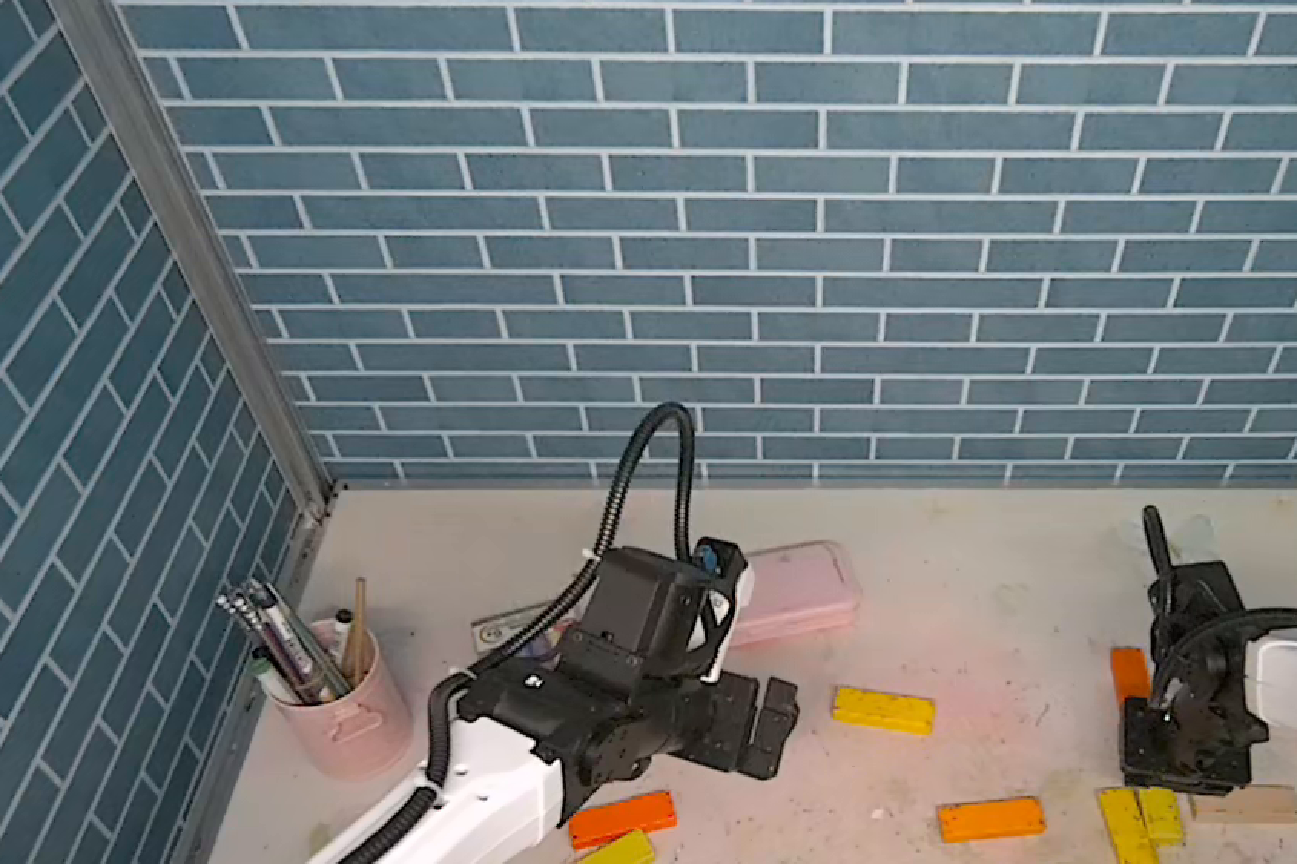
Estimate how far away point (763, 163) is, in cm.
98.2
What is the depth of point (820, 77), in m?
0.921
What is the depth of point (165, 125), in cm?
94.8
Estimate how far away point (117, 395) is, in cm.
92.6
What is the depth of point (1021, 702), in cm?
106.1
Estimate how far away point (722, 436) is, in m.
1.221
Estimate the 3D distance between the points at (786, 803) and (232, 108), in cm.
74.8
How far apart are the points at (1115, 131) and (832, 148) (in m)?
0.241
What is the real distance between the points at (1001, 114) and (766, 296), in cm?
27.1
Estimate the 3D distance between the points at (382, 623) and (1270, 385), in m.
0.937
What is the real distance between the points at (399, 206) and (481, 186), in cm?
7.8
